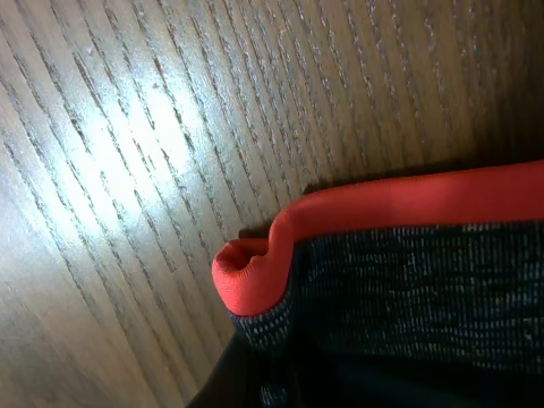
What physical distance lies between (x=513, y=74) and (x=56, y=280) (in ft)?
0.421

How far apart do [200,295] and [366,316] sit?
46 mm

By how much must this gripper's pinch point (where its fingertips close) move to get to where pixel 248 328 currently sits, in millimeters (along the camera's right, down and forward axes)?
(-4, -7, -17)

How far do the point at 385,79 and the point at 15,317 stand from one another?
129 millimetres

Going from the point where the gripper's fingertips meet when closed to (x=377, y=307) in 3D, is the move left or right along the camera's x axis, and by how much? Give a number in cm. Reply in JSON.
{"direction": "right", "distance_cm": 2.7}

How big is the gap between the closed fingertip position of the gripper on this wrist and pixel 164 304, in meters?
0.033

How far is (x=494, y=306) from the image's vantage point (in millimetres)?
83

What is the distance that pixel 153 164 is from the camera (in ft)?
0.298

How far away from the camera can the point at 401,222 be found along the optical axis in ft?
0.266

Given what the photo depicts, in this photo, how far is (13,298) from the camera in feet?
0.370

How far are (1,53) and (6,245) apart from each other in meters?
0.053

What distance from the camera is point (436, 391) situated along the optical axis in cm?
9.0

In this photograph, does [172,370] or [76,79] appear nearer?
[76,79]

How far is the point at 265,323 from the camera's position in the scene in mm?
78

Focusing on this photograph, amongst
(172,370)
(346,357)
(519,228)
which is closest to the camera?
(519,228)

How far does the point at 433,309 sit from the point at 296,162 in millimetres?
47

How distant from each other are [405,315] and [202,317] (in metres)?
0.056

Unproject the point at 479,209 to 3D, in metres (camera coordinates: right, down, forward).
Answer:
(0.044, 0.001, 0.076)

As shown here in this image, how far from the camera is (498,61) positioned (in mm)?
74

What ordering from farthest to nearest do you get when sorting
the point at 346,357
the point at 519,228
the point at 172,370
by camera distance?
1. the point at 172,370
2. the point at 346,357
3. the point at 519,228

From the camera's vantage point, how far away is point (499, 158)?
0.081 meters

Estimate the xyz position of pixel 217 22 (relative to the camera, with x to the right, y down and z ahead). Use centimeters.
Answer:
(-1.2, -3.8, 7.7)

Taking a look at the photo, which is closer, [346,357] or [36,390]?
[346,357]

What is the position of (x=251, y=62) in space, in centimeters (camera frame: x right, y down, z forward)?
(-0.5, -3.0, 7.9)

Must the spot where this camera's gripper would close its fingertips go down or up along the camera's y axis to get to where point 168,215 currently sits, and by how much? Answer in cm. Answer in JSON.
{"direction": "up", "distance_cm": 3.1}

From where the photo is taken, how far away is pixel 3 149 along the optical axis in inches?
3.69
